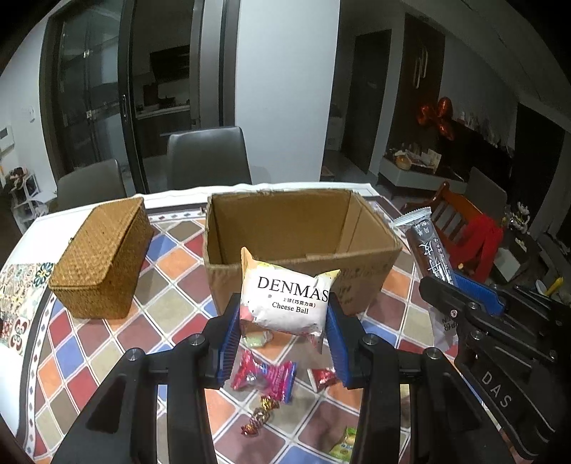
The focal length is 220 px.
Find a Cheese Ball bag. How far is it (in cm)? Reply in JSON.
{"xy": [280, 298], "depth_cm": 10.0}
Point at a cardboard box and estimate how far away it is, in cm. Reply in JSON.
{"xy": [312, 232], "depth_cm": 38.6}
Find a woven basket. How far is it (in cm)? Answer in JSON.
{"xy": [96, 274], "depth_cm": 24.1}
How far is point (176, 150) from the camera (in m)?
0.872
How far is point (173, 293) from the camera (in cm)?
34.4
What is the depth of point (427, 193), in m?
2.292
